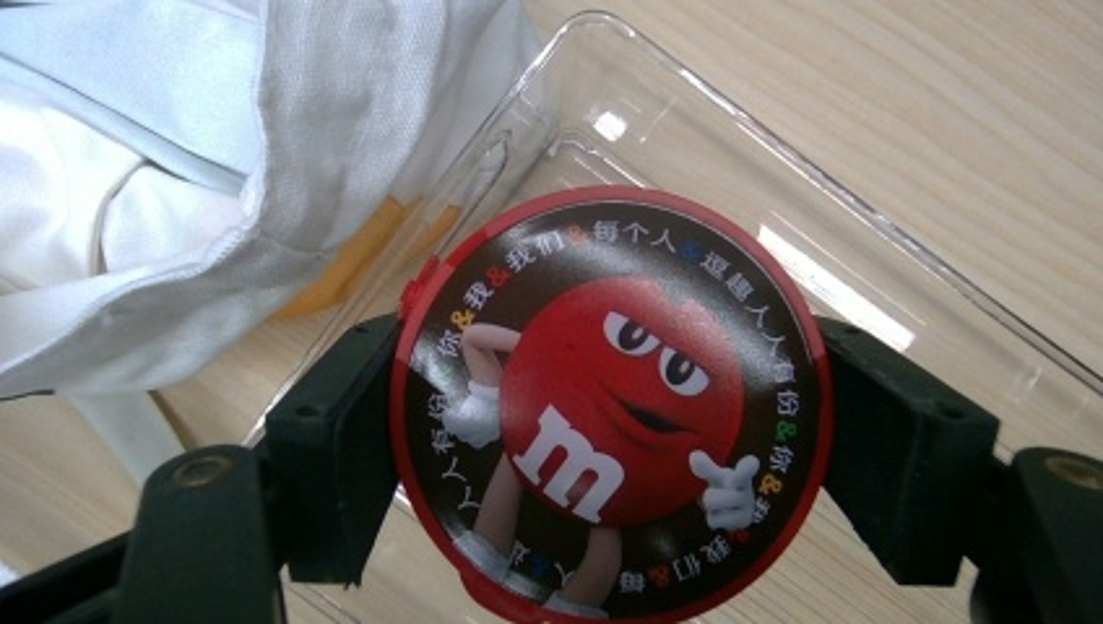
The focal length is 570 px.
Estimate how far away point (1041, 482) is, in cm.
5.9
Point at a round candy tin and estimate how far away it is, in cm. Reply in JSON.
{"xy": [610, 383], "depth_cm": 7.3}
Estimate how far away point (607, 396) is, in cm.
7.3
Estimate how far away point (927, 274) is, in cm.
22.0
